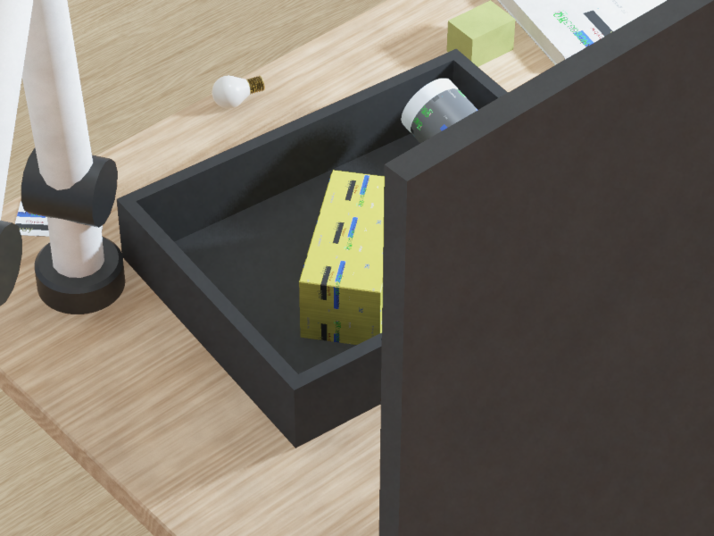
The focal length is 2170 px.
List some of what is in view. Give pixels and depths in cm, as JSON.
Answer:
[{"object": "block", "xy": [482, 33], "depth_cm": 228.2}, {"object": "box", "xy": [345, 263], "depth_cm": 197.8}]

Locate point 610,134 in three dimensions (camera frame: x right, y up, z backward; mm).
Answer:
(163, 86, -1399)

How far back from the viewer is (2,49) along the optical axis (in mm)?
1643

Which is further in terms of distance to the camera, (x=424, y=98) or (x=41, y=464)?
(x=41, y=464)

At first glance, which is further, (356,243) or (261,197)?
(261,197)

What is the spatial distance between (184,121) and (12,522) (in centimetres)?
65.0

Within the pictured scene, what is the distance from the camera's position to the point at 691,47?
141.0 centimetres

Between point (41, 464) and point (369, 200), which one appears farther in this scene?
point (41, 464)

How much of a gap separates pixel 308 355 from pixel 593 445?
1.421 ft

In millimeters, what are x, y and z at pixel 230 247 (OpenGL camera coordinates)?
(-122, 19, -2098)

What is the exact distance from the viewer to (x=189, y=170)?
2.071 metres

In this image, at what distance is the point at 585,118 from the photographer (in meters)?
1.367

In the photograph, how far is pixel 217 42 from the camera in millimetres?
3317

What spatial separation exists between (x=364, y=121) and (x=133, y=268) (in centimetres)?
28.0

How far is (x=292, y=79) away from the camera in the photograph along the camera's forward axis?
7.516 ft

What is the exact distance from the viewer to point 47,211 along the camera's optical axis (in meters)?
1.961

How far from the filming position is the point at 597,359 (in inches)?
61.24

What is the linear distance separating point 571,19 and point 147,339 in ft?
2.052
